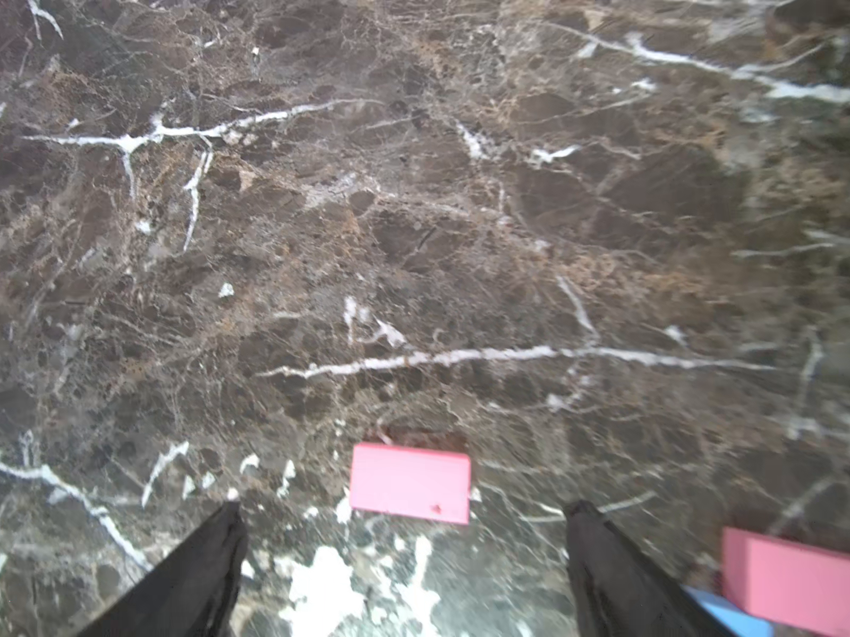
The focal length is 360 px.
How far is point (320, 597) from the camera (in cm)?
18.8
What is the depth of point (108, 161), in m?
0.269
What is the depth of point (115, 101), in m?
0.280
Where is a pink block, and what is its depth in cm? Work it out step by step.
Location: (410, 491)
Endpoints: (350, 476), (470, 490)
Size in pixels = sqrt((470 - 350)^2 + (490 - 476)^2) = 121 px
Physical size ≈ 6.1 cm
Depth = focal length * physical size / size in pixels = 360 * 6.1 / 121 = 18.1 cm
